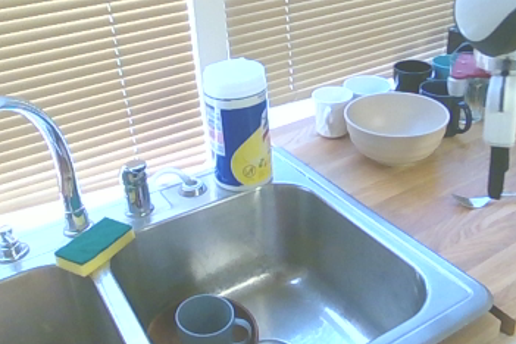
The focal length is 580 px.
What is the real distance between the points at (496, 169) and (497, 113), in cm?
10.4
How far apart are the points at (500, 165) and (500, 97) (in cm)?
11.9
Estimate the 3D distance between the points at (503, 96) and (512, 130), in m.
0.045
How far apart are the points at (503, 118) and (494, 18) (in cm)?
15.8
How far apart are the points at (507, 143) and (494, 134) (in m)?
0.019
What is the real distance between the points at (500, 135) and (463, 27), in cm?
16.0
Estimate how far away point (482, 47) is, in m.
0.614
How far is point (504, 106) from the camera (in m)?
0.687
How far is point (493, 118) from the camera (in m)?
0.696
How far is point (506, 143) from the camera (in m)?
0.700
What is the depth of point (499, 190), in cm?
77.5
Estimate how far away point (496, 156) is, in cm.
75.1
